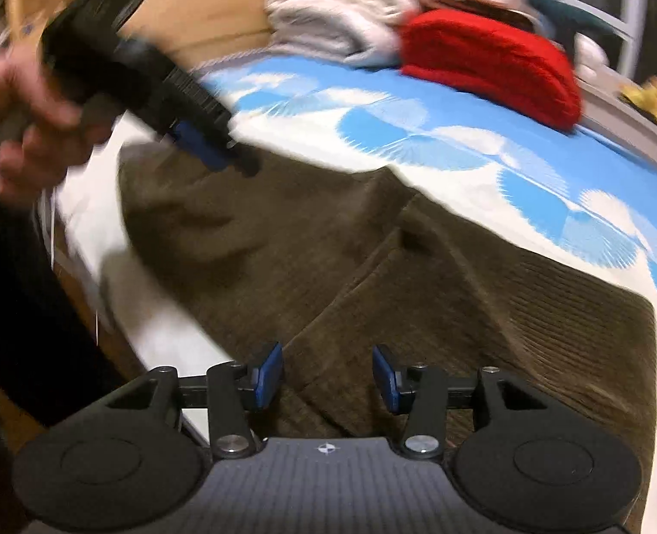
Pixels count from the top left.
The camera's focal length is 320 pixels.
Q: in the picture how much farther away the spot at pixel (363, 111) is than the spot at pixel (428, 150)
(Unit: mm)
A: 106 mm
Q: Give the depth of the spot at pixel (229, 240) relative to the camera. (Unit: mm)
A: 276 mm
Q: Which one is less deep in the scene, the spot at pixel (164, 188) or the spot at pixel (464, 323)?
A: the spot at pixel (464, 323)
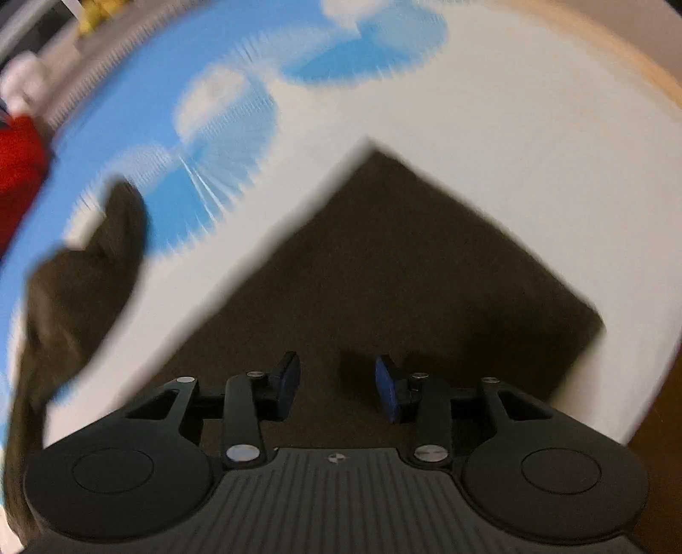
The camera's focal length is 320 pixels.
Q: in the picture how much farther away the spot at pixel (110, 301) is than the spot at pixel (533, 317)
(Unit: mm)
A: 105 mm
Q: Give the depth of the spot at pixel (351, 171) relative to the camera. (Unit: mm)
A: 251 mm
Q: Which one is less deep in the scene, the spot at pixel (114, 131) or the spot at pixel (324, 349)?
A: the spot at pixel (324, 349)
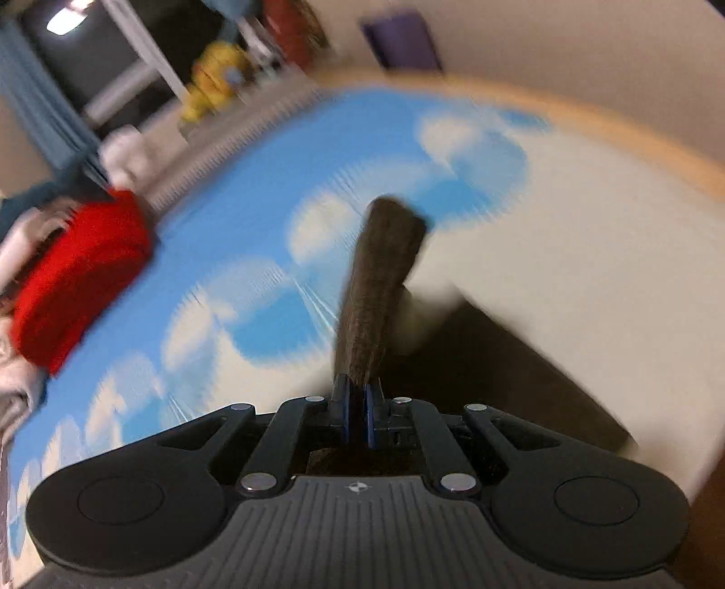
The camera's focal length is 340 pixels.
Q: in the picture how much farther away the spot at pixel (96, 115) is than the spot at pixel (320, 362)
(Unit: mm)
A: 949 mm
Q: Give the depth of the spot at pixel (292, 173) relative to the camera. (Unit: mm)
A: 733 mm
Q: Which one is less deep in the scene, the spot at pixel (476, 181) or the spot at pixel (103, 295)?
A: the spot at pixel (476, 181)
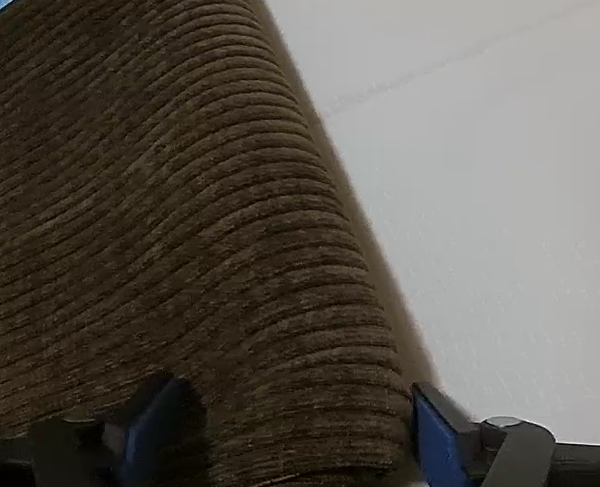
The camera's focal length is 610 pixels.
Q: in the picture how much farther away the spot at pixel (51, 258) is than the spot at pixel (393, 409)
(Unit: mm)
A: 51 mm
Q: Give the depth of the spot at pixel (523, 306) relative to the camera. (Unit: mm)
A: 172 mm
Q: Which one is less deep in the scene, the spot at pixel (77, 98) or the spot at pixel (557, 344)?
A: the spot at pixel (557, 344)
